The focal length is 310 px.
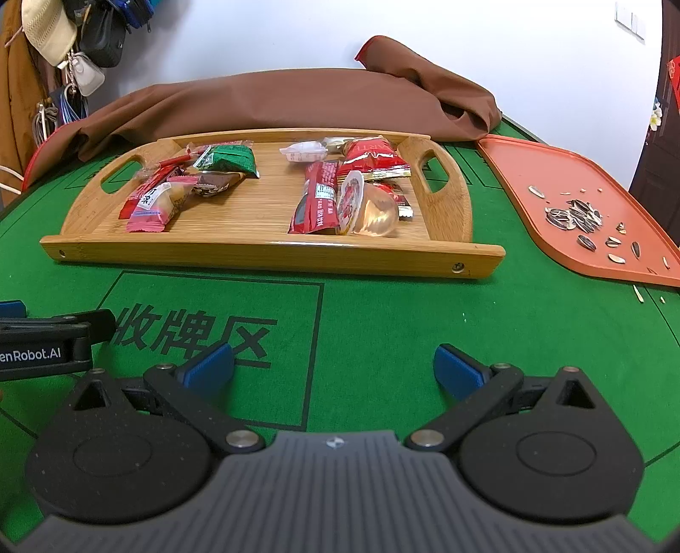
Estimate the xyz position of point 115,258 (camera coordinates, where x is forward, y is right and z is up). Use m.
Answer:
(0.203, -0.170, 0.010)

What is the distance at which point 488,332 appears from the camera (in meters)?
0.172

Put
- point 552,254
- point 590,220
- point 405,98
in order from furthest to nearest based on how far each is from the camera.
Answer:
point 405,98, point 590,220, point 552,254

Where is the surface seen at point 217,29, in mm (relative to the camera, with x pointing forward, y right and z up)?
(732, -371, 759)

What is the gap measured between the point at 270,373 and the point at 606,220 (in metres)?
0.396

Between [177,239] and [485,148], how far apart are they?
1.456ft

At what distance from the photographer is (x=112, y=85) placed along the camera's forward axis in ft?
2.727

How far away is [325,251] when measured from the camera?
0.190 m

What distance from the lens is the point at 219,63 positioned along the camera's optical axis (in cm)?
81.0

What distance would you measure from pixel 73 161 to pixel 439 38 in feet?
3.258

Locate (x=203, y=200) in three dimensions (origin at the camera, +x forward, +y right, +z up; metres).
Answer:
(0.266, -0.119, 0.064)

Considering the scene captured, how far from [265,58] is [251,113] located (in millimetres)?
577

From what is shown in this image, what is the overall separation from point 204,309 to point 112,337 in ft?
0.214

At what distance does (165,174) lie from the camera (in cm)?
27.7

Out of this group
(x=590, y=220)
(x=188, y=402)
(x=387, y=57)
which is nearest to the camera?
(x=188, y=402)

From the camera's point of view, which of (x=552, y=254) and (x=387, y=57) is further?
(x=387, y=57)

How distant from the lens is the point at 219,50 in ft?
2.564

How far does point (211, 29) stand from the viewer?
28.76 inches

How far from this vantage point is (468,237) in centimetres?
19.7

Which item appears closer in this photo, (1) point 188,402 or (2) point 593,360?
(1) point 188,402

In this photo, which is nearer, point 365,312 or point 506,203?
point 365,312

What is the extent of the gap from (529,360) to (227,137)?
41.4 centimetres

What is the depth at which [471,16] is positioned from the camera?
0.649 metres
